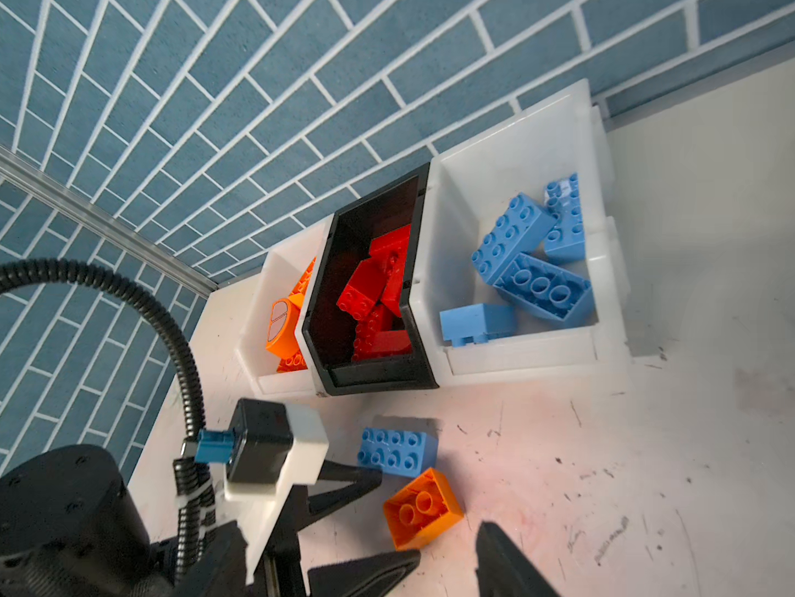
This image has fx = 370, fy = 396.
1. Need to know how long the orange brick seen at x=424, y=509 is before moving on. (Unit: centimeters) Digits only.
5.3
2. the black bin vs the orange brick seen at x=424, y=509, which is further away
black bin
